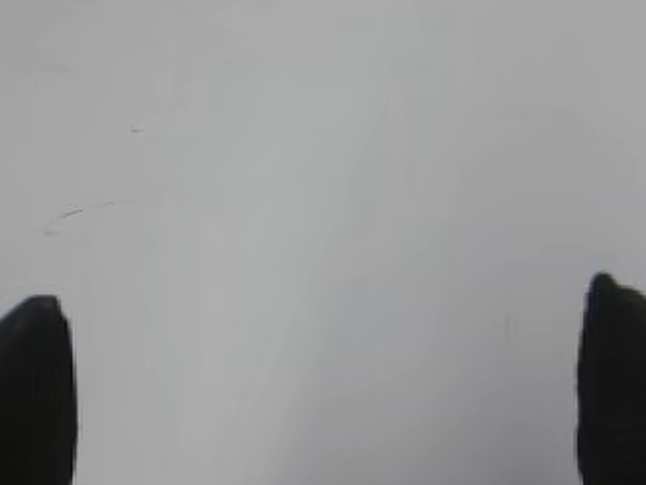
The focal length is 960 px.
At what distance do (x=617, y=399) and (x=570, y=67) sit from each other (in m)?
0.34

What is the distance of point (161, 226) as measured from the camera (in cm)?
38.5

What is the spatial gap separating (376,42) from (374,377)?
0.534 feet

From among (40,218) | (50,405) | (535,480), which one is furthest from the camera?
(40,218)

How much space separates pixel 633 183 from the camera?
39.6 cm

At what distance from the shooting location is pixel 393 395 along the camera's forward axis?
350 mm

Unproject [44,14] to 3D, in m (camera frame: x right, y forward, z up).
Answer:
(-0.130, 0.443, 0.106)

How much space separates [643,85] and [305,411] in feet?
0.69

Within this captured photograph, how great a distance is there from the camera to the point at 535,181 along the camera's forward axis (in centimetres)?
39.7

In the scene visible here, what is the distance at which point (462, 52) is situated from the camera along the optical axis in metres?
0.43

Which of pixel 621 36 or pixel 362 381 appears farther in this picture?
pixel 621 36

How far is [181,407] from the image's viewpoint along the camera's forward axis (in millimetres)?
348

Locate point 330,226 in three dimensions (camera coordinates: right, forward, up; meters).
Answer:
(0.003, 0.385, 0.006)

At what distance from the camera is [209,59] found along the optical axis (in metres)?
0.43

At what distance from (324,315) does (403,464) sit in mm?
62

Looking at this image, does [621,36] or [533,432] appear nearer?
[533,432]

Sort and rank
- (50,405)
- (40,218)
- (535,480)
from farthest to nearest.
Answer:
(40,218) > (535,480) > (50,405)

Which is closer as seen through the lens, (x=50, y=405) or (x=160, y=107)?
(x=50, y=405)

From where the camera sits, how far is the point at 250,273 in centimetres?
37.4

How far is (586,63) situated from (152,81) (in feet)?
0.64

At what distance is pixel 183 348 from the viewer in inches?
14.13

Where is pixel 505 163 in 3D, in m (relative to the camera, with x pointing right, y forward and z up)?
(0.077, 0.401, 0.033)

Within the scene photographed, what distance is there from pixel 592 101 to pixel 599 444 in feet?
1.07
